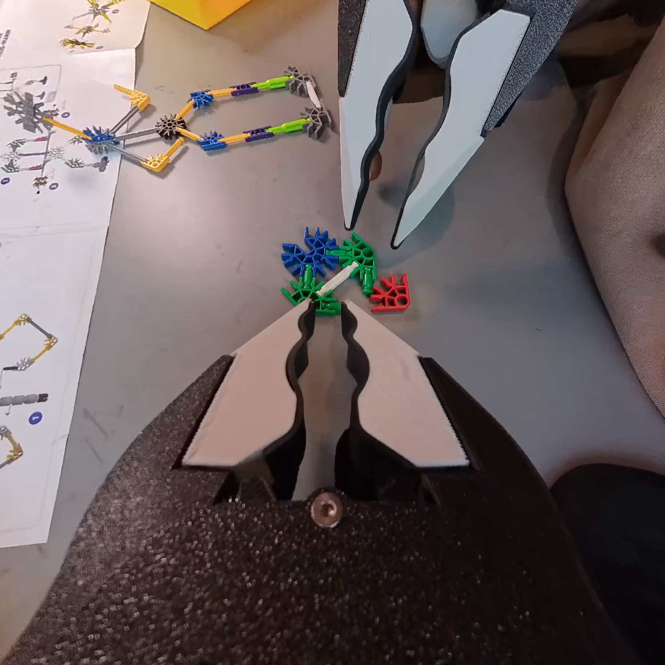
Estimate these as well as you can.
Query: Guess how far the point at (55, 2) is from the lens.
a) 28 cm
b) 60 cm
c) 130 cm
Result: a
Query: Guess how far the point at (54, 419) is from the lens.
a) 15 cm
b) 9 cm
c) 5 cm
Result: a
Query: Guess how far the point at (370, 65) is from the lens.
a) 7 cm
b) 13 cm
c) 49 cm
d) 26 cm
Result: b
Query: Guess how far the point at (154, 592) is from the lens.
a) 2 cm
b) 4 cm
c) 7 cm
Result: b
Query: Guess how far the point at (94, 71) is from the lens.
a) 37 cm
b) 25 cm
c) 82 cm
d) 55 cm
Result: b
